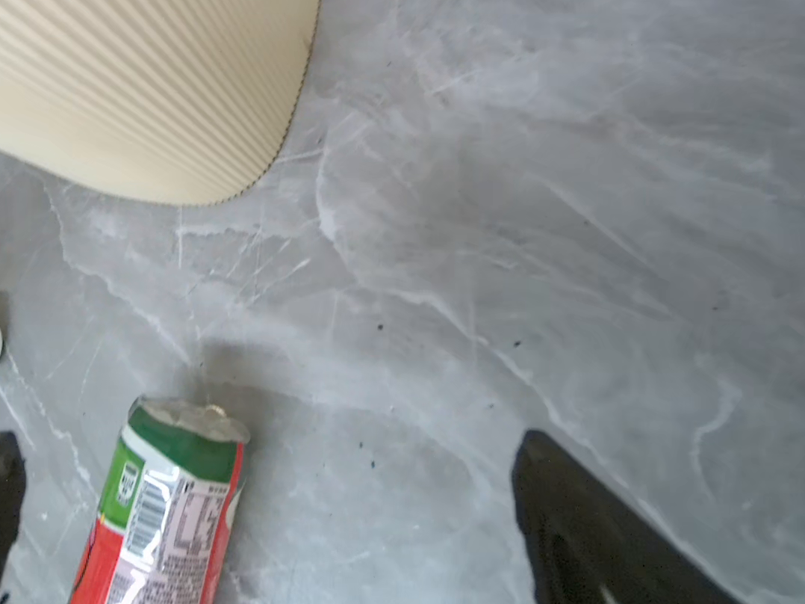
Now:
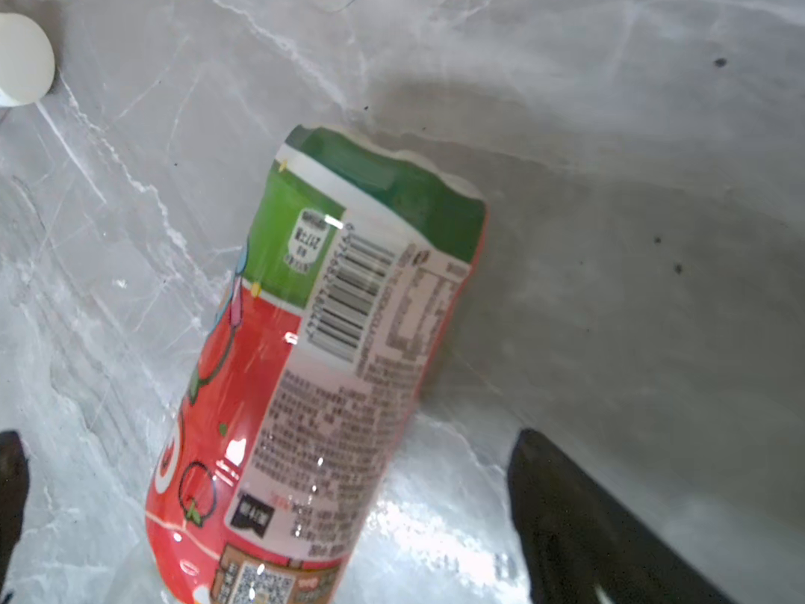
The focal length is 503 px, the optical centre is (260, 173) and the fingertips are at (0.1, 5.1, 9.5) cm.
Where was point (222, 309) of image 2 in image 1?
[87, 534]
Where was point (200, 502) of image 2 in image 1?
out of view
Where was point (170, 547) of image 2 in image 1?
out of view
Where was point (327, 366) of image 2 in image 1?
[139, 567]
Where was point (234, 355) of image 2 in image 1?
[90, 567]
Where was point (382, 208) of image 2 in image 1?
[164, 458]
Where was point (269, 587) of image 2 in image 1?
out of view
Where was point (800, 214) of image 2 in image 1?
[426, 421]
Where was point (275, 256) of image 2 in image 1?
[113, 495]
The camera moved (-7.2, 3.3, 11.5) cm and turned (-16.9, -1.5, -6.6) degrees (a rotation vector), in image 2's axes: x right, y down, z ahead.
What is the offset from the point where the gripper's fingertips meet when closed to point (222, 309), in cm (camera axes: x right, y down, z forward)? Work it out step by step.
In image 1: (87, 534)
Lens distortion: small
Corrected for the turn = (87, 534) rotated by (16.9, 1.5, 6.6) degrees = (98, 325)
Shift in x = 98 - 222 = -124 px
Pixels from centre = 98 - 260 = -162 px
Depth = (focal length · move right - pixels from centre · move ahead) / shift = (503 · (-7.2) - (-162) · 11.5) / (-124) = (-3621.6 - (-1863)) / (-124) = -1758.6 / (-124) = 14.2 cm
Right of the camera ≈ -1.1 cm
Down from the camera ≈ 3.6 cm
Offset = (right, down, depth) - fingertips = (-1.1, 3.6, 14.2) - (0.1, 5.1, 9.5) = (-1.2, -1.5, 4.7) cm
Is that point where the fingertips would close? no
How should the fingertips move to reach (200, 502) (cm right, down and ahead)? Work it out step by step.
In image 1: out of view, so can't triangulate
Depth by eye ≈ 12.8 cm
Right of the camera ≈ -1.5 cm
Down from the camera ≈ 7.8 cm
Offset = (right, down, depth) - fingertips = (-1.5, 7.8, 12.8) - (0.1, 5.1, 9.5) = (-1.6, 2.7, 3.3) cm
Is that point where the fingertips would close? no
